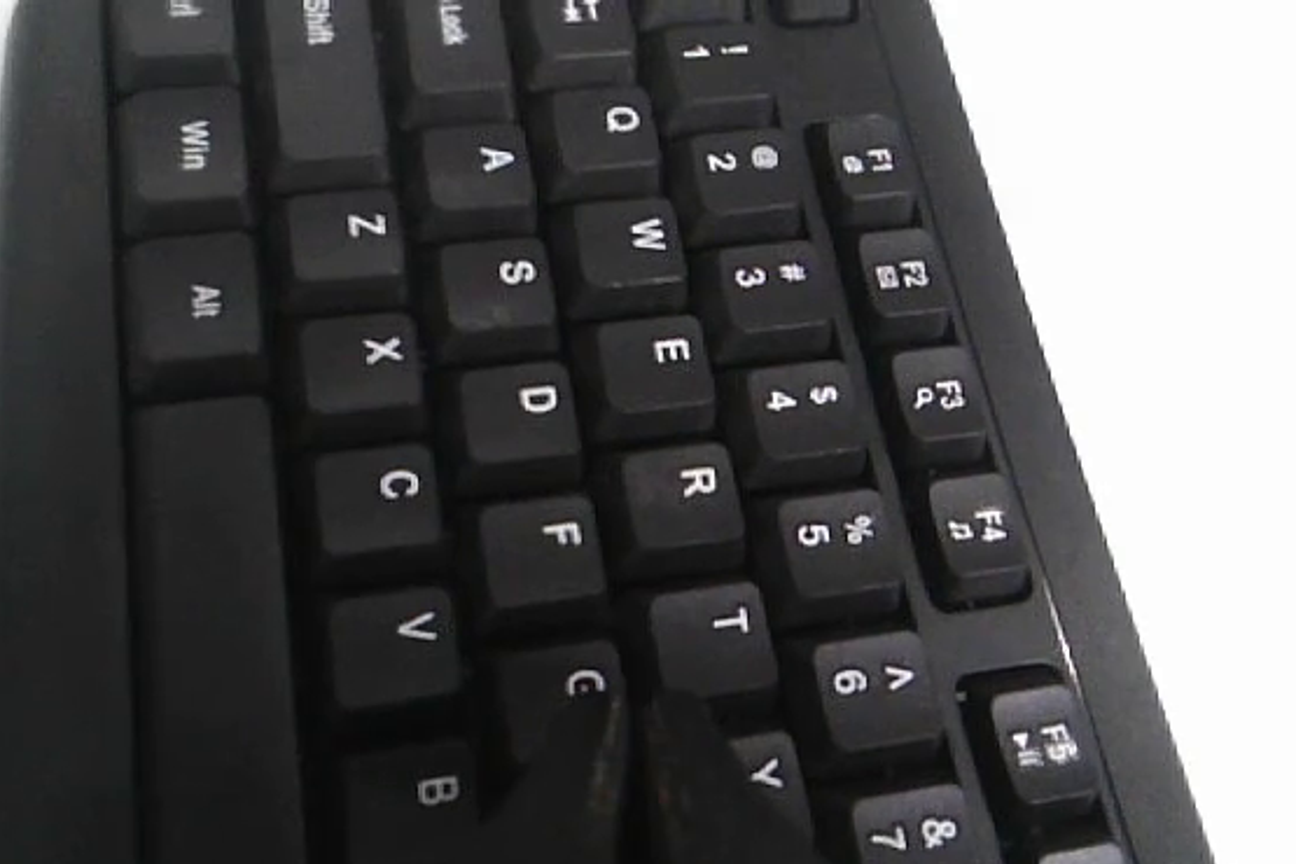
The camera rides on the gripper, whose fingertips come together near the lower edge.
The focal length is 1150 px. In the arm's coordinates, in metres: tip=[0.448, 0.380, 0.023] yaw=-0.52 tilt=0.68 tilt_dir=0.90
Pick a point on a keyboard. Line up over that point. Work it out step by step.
Keyboard: at (472, 363)
Where the gripper would land: (617, 841)
Gap right in the image ≈ -0.020 m
Gap up in the image ≈ 0.060 m
Image right, in the arm's axes = (cos(yaw), sin(yaw)) = (cos(-0.52), sin(-0.52)) = (0.868, -0.497)
Image up, in the arm's axes = (-sin(yaw), cos(yaw)) = (0.497, 0.868)
Move = gap right · image right + gap up · image up = -0.020 · (0.868, -0.497) + 0.060 · (0.497, 0.868) = (0.012, 0.062) m
New position = tip + move = (0.448, 0.380) + (0.012, 0.062) = (0.460, 0.442) m
Distance to move = √(0.012² + 0.062²) = 0.063 m
Lined up to begin with (within 0.02 m)? 0.063 ≥ 0.02, so no
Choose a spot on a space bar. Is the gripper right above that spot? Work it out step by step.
Space bar: at (218, 748)
Where the gripper would land: (617, 841)
Gap right in the image ≈ -0.046 m
Gap up in the image ≈ 0.010 m
Image right, in the arm's axes = (cos(yaw), sin(yaw)) = (cos(-0.52), sin(-0.52)) = (0.868, -0.497)
Image up, in the arm's axes = (-sin(yaw), cos(yaw)) = (0.497, 0.868)
Move = gap right · image right + gap up · image up = -0.046 · (0.868, -0.497) + 0.010 · (0.497, 0.868) = (-0.035, 0.032) m
New position = tip + move = (0.448, 0.380) + (-0.035, 0.032) = (0.413, 0.412) m
Distance to move = √((-0.035)² + 0.032²) = 0.047 m
Lined up (within 0.02 m)? 0.047 ≥ 0.02, so no
